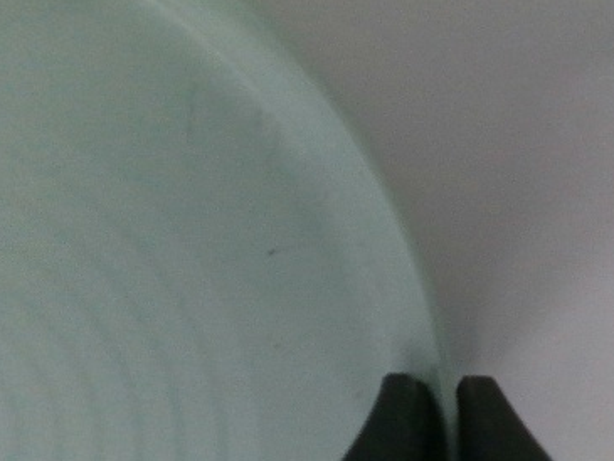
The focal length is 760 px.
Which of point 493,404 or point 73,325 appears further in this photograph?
point 73,325

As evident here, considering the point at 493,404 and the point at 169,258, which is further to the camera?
the point at 169,258

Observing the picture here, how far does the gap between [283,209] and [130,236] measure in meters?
0.027

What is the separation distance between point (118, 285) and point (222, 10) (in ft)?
0.160

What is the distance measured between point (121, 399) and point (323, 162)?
0.056 meters

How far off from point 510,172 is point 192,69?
0.172 feet

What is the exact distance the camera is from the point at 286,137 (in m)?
0.121

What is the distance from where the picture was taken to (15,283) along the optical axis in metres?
0.137

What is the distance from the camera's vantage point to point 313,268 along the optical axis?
0.411ft

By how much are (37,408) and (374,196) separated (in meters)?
0.072

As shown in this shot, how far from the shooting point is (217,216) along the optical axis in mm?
126

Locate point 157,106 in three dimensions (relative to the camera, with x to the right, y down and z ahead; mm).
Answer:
(-23, -19, 123)

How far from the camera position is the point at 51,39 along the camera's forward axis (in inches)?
4.86

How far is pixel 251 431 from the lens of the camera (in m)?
0.134

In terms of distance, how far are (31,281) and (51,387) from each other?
0.020 m

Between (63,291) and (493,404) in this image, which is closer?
(493,404)

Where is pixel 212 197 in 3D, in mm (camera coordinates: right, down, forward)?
(-15, -5, 126)

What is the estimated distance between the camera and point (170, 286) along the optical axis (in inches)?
5.16

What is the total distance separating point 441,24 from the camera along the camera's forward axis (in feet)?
0.383

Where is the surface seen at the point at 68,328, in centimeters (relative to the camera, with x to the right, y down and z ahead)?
(-4.1, 1.7, 13.7)

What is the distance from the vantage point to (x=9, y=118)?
0.128 m
